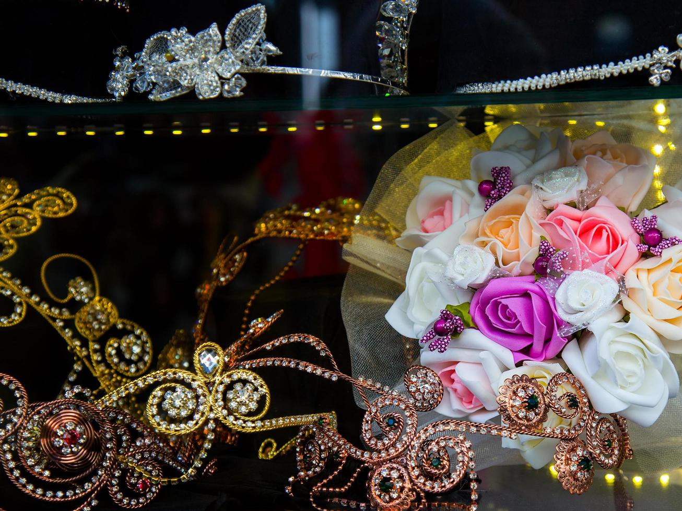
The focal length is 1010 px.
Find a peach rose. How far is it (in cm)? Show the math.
Location: (672, 293)
Endpoints: (666, 349), (681, 244)
Size in pixels = √((681 - 666)² + (349 - 244)²) = 106 px
Actual size ≈ 7.3 cm
Distance from the camera = focal length × actual size / size in pixels = 1010 × 7.3 / 106 = 69.6 cm
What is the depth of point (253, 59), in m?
0.698
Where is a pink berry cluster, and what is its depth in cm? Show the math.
Location: (652, 235)
Endpoints: (631, 219), (667, 248)
Size in pixels = √((667 - 631)² + (248 - 219)²) = 46 px
Actual size ≈ 3.3 cm
Distance from the camera = focal length × actual size / size in pixels = 1010 × 3.3 / 46 = 72.5 cm
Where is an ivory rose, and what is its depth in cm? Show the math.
Location: (624, 368)
Endpoints: (586, 331), (663, 407)
Size in pixels = √((663 - 586)² + (407 - 331)²) = 108 px
Actual size ≈ 7.3 cm
Distance from the camera = focal length × actual size / size in pixels = 1010 × 7.3 / 108 = 68.3 cm
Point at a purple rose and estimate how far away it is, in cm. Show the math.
Location: (519, 318)
Endpoints: (481, 288), (561, 349)
Size in pixels = √((561 - 481)² + (349 - 288)²) = 101 px
Actual size ≈ 7.0 cm
Distance from the camera = focal length × actual size / size in pixels = 1010 × 7.0 / 101 = 70.0 cm
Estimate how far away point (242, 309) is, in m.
0.891
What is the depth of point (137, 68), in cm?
72.2
